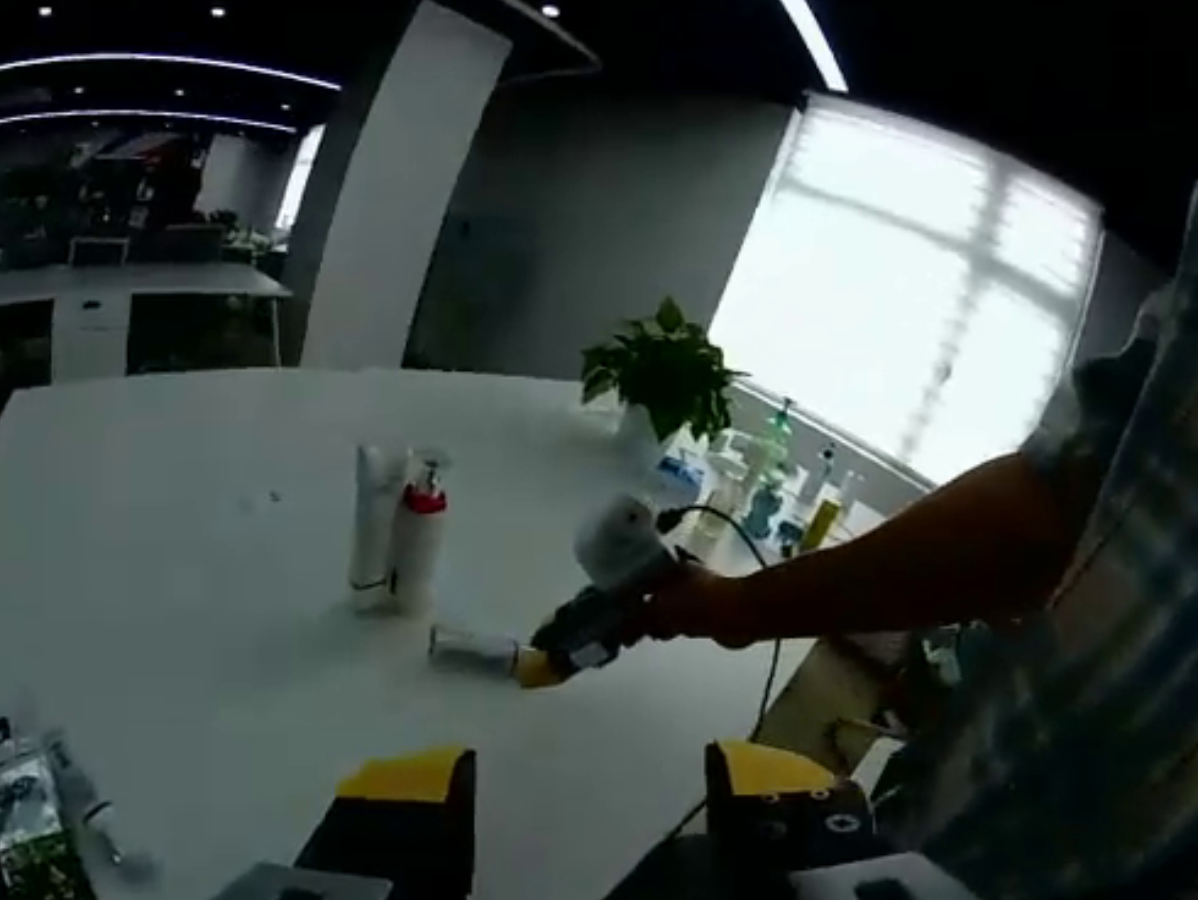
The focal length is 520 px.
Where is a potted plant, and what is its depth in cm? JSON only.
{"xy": [671, 377], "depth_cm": 113.3}
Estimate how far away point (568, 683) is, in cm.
49.7
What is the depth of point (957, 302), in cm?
178.3
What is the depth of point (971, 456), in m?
1.871
